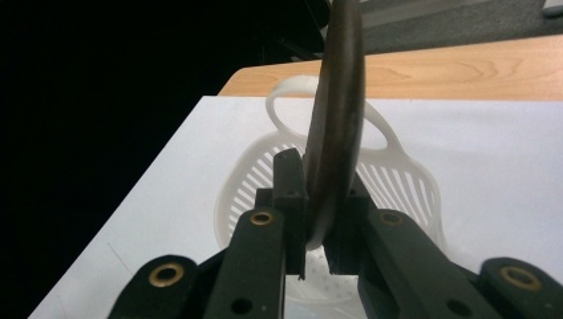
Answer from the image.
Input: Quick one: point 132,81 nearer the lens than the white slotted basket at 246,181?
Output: no
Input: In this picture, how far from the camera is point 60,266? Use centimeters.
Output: 100.7 cm
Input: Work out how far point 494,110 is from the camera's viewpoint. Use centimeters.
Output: 23.2 cm
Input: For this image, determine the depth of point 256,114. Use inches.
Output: 16.6 in
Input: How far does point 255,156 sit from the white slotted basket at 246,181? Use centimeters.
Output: 2.1 cm
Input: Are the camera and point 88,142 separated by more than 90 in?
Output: no
